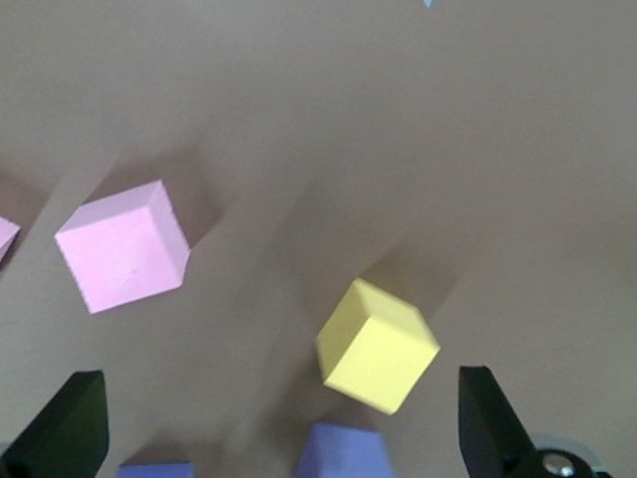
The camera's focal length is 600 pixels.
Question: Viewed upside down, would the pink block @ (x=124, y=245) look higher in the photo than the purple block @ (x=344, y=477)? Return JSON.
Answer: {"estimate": "no"}

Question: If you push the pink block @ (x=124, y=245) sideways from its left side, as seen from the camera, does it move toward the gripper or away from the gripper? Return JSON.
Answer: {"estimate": "toward the gripper"}

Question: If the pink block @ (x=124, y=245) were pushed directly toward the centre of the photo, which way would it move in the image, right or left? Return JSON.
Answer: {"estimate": "right"}

